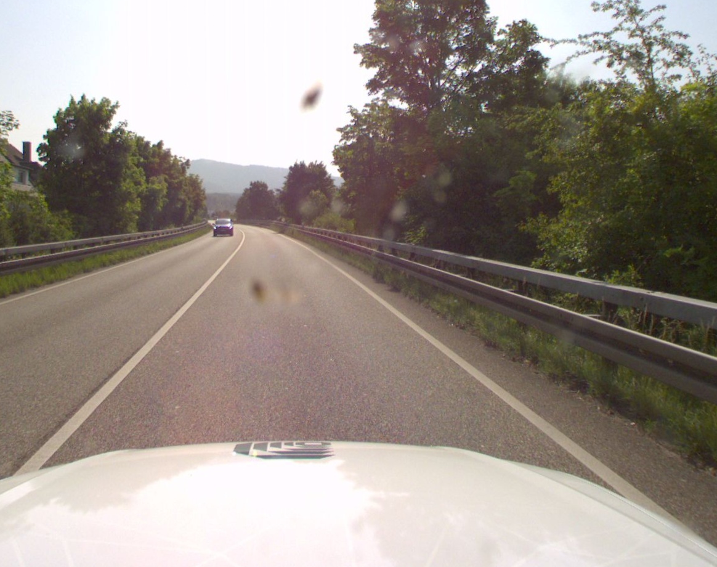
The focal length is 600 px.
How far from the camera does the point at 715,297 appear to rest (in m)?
6.60

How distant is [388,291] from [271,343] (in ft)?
18.6

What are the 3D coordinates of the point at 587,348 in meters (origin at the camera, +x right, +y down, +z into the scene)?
(1.92, 0.53, 5.62)

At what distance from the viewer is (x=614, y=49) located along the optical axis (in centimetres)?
842

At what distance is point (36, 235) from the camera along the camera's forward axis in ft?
59.7

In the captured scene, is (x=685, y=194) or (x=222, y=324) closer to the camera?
(x=685, y=194)

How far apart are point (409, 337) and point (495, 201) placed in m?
6.55

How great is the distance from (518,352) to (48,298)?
33.1 ft

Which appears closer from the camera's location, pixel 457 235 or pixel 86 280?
pixel 457 235

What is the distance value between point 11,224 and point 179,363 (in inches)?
559

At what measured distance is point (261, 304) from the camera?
1151 cm

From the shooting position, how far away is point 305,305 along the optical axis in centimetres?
1122

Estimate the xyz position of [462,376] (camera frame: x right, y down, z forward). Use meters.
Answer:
(0.98, 0.90, 6.34)

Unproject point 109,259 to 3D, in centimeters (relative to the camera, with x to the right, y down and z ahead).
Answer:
(-882, -78, 1997)

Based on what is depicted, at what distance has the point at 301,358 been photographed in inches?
279

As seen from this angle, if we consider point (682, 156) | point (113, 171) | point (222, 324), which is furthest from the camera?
point (113, 171)

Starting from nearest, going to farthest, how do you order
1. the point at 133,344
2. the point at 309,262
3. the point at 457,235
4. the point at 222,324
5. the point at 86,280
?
1. the point at 133,344
2. the point at 222,324
3. the point at 457,235
4. the point at 86,280
5. the point at 309,262

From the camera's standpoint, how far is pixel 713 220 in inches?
295

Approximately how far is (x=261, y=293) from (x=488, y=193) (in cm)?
576

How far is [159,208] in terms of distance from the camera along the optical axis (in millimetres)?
40315

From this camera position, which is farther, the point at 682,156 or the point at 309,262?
the point at 309,262

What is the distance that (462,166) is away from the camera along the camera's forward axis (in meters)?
14.1

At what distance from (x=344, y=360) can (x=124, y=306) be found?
19.7 ft
